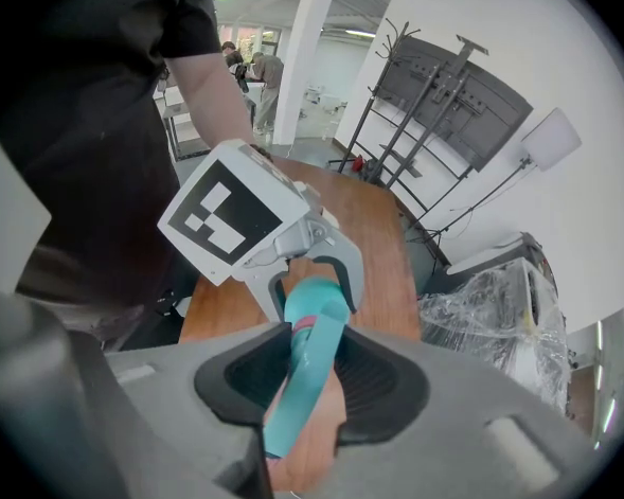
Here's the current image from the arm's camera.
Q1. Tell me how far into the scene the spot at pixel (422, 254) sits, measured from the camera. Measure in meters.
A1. 1.428 m

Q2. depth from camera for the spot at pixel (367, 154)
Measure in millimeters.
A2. 1623 mm

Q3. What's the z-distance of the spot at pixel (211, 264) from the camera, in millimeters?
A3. 99 mm

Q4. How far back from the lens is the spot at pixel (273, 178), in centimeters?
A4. 7.9 cm

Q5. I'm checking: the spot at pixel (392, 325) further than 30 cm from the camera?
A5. Yes

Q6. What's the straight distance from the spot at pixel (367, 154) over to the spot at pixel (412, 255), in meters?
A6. 1.238 m

